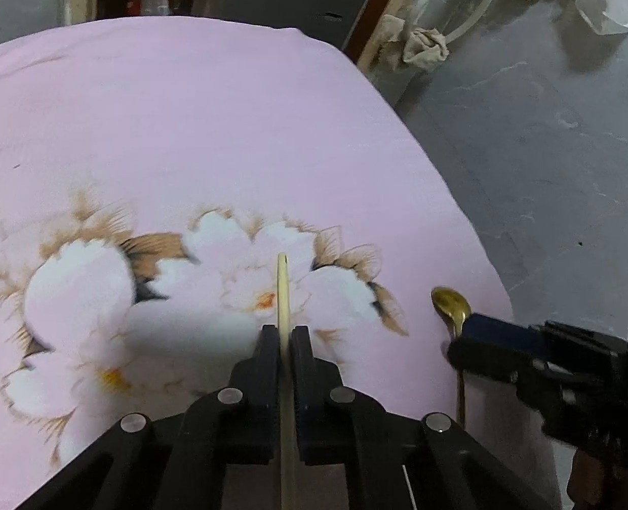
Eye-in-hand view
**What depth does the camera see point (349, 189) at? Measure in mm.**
192 millimetres

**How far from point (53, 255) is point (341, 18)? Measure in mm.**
1180 millimetres

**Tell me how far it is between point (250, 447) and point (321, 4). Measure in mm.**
1168 millimetres

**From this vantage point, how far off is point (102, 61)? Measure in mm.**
158 millimetres

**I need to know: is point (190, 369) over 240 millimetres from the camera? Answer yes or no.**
no

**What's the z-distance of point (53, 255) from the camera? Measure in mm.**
97 millimetres

